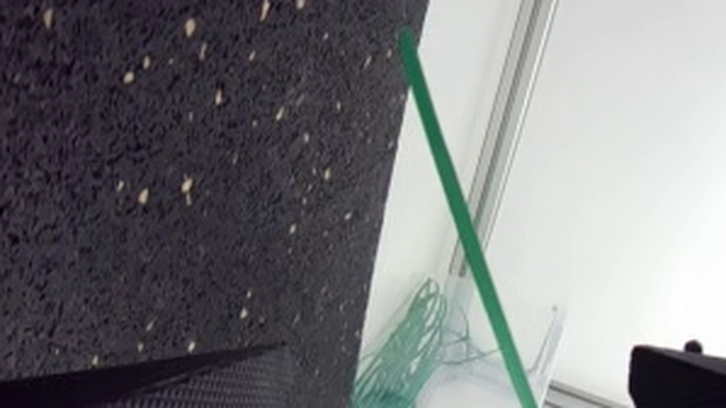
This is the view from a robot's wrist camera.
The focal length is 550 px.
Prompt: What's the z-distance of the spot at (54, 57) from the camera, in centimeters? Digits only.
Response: 12.3

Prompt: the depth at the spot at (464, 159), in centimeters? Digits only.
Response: 64.5

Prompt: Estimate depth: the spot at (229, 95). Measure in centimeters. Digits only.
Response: 19.8

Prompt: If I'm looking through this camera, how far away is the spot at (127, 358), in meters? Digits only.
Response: 0.189

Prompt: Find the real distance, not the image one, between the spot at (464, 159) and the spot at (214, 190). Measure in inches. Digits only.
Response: 18.6

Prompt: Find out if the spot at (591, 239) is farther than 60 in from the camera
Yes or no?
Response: No

